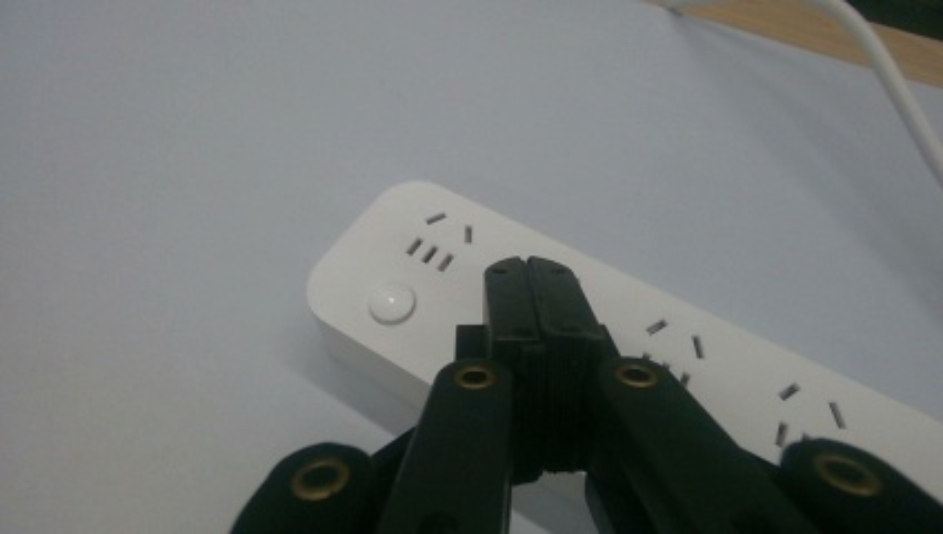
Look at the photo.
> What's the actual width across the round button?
0.014 metres
